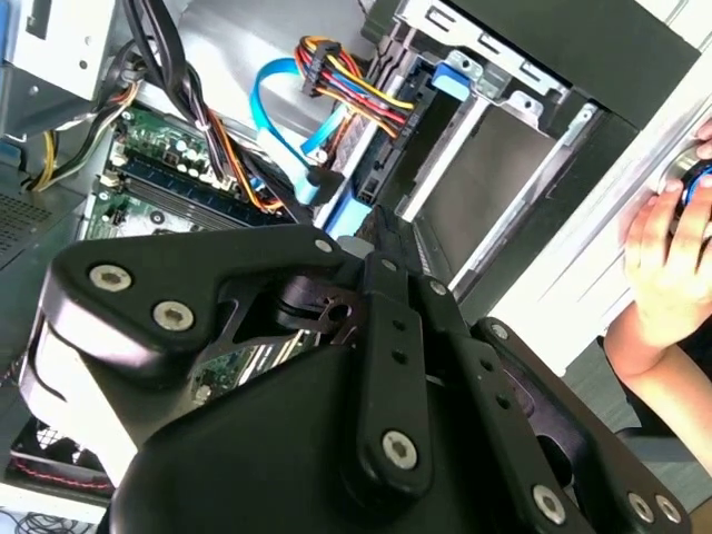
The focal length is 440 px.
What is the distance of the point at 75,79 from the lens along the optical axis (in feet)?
0.592

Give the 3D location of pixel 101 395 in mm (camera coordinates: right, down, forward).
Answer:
(-38, 20, 65)

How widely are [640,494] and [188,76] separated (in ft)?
0.921

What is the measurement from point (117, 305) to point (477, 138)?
0.316m

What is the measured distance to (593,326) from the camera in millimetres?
480

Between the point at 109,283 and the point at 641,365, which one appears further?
the point at 641,365

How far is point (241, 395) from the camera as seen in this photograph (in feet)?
0.227

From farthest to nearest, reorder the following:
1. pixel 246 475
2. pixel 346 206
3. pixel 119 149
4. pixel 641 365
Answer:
pixel 641 365, pixel 119 149, pixel 346 206, pixel 246 475

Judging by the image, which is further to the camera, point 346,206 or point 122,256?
point 346,206

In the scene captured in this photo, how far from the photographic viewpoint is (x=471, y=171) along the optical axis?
1.063 ft

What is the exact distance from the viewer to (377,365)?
0.256ft

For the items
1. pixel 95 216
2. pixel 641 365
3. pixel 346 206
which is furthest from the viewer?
pixel 641 365

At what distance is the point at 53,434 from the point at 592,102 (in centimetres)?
42.3

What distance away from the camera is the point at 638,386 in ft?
1.935

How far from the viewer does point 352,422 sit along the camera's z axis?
6.8cm

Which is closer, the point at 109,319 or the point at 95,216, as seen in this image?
the point at 109,319

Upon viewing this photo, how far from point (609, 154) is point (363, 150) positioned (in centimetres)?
11.3

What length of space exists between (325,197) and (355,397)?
3.84 inches

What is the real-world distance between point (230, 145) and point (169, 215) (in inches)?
4.49

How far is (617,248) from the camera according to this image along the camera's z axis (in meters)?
0.430

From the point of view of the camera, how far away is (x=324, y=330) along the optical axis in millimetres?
113

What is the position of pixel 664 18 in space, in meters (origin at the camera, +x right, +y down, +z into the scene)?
(0.233, -0.185, 0.328)

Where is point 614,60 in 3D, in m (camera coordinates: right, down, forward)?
(0.106, -0.083, 0.178)
